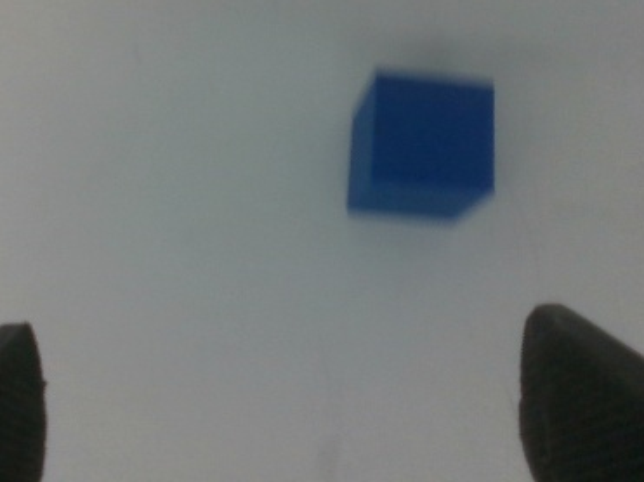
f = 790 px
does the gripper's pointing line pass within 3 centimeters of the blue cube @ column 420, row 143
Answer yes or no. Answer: No
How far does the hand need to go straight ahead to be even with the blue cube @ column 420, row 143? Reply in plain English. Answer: About 19.1 centimeters along the axis.
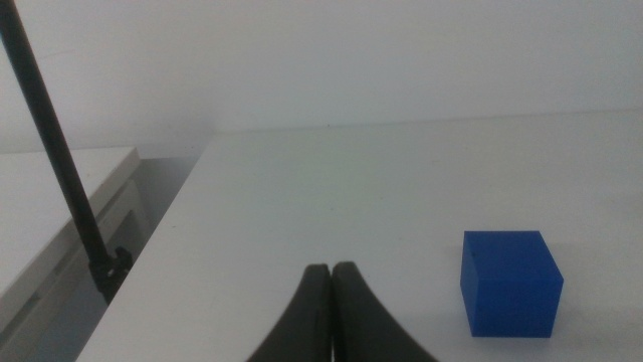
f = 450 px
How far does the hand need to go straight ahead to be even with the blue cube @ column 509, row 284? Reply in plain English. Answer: About 13.8 centimeters along the axis.
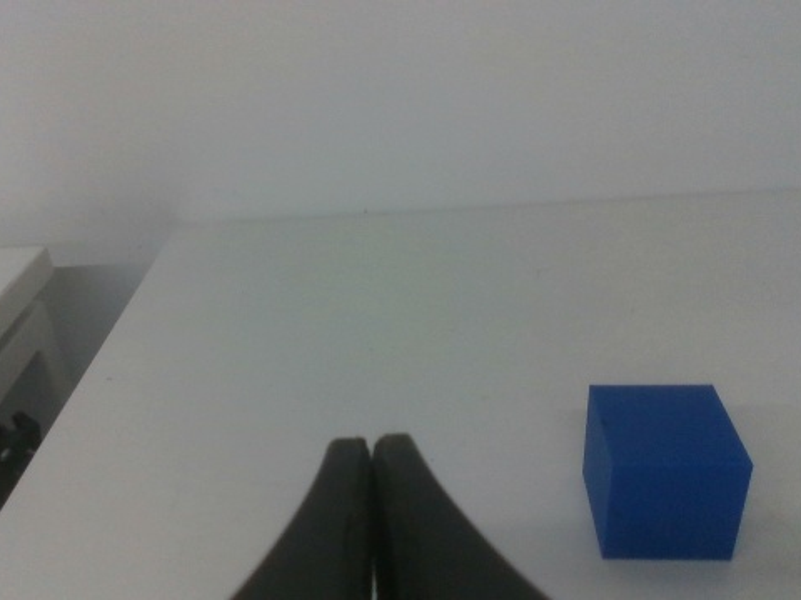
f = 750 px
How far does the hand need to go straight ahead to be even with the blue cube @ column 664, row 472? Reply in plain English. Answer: About 13.9 centimeters along the axis.
